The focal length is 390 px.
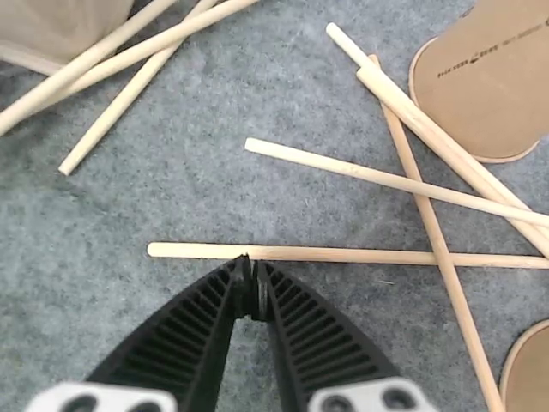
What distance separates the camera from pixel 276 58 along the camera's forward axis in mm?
187

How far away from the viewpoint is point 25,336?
5.42 inches

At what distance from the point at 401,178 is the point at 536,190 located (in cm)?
7.4

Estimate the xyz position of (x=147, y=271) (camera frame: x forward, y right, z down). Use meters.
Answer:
(0.151, -0.052, 0.025)

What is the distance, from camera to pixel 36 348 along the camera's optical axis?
0.137 metres

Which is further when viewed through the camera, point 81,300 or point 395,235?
point 395,235

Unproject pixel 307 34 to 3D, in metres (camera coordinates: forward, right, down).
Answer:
(0.194, 0.012, -0.086)

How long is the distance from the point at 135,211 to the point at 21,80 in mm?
74

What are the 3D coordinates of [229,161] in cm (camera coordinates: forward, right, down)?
(16.9, -2.3, -2.0)

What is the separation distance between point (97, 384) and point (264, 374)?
8.2 centimetres

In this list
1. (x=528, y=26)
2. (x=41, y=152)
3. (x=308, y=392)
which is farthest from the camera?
(x=41, y=152)

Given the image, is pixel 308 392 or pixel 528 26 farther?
pixel 528 26

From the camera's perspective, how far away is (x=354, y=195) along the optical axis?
6.88 inches

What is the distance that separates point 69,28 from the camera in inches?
5.90

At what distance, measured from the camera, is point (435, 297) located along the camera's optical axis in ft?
0.549

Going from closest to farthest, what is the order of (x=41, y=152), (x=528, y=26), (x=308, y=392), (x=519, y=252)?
(x=308, y=392)
(x=528, y=26)
(x=41, y=152)
(x=519, y=252)

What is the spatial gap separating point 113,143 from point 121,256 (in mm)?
48

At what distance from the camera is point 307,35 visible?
0.194 metres

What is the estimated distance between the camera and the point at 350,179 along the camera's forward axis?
176 millimetres

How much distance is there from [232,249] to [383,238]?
2.60 inches

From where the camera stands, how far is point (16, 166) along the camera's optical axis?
0.503 feet
